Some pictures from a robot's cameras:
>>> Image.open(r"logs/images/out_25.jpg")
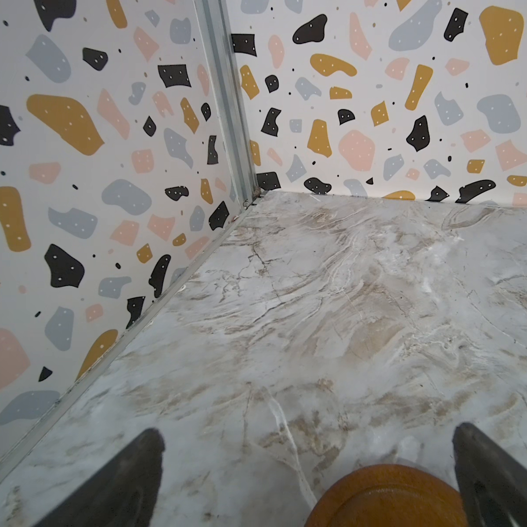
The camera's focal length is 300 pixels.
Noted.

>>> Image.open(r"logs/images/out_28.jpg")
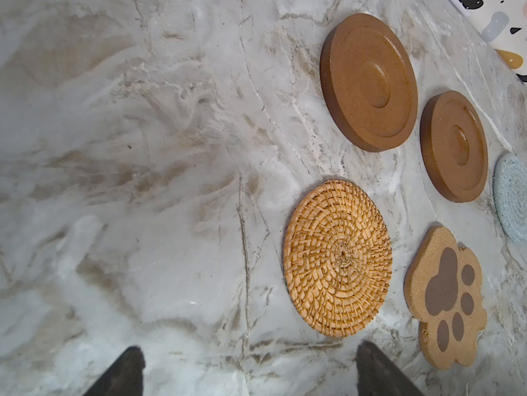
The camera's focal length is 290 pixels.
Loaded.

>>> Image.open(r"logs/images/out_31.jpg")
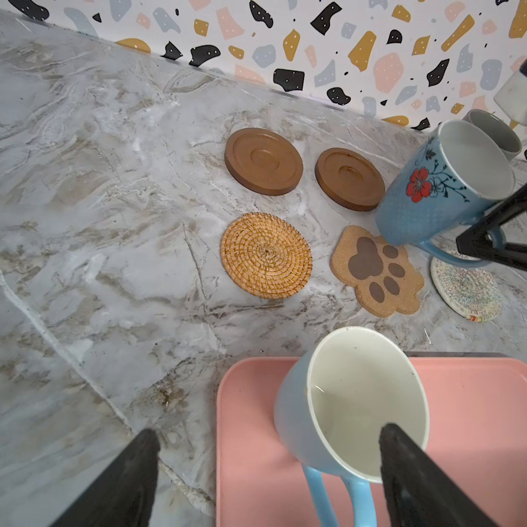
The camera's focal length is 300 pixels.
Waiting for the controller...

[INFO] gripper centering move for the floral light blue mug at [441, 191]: Right 145 mm, up 34 mm.
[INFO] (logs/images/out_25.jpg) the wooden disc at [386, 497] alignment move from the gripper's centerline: Right 44 mm, down 88 mm.
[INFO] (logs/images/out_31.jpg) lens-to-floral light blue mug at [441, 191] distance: 247 mm.
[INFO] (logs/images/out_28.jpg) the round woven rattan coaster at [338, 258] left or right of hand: Right.
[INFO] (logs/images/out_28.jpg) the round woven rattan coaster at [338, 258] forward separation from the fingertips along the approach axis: 106 mm.
